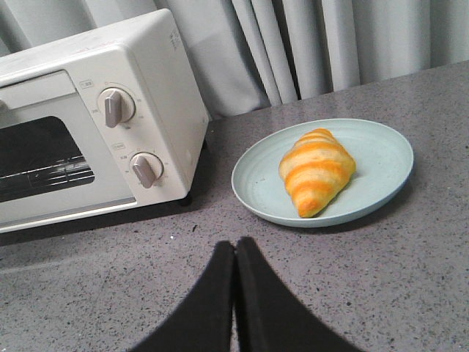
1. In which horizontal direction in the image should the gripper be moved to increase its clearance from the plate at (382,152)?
left
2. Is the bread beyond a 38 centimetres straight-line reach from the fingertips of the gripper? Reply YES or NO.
NO.
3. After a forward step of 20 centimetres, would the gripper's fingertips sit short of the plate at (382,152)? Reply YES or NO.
YES.
